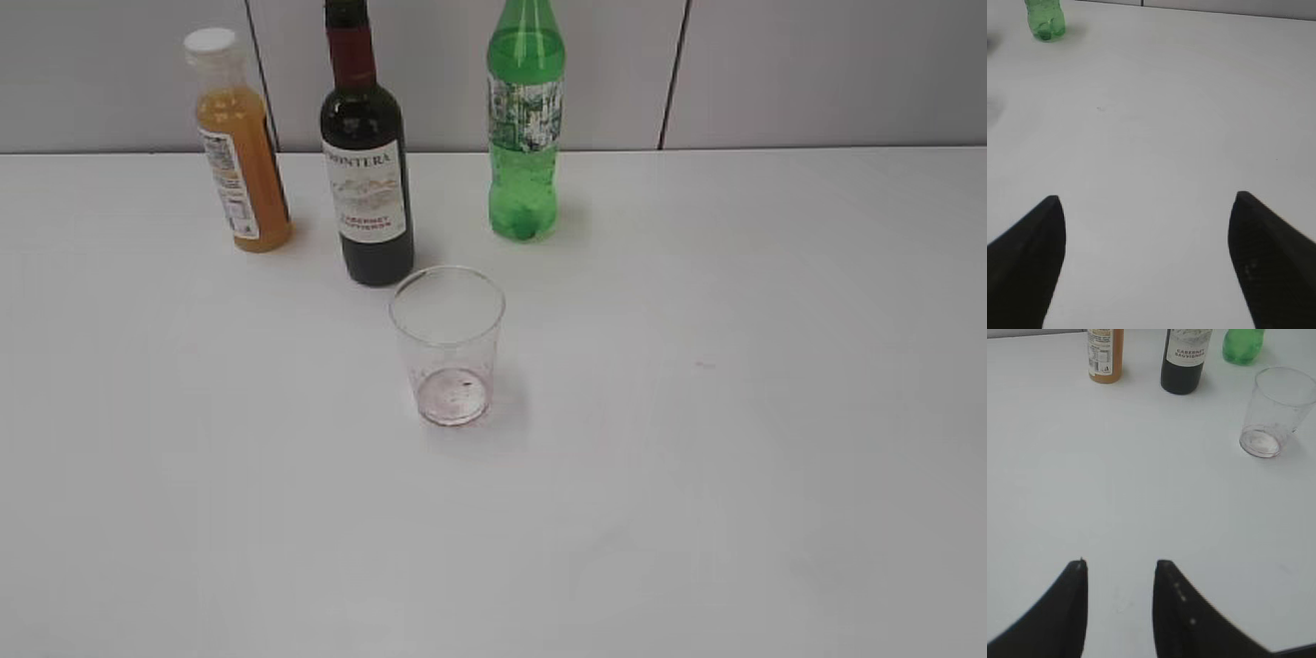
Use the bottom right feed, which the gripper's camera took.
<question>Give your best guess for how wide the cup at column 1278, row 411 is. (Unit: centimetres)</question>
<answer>6.2 centimetres</answer>
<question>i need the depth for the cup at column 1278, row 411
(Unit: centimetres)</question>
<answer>38.7 centimetres</answer>
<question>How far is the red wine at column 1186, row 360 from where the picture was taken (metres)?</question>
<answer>0.474 metres</answer>
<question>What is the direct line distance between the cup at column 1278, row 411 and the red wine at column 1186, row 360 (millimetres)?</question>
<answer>148 millimetres</answer>
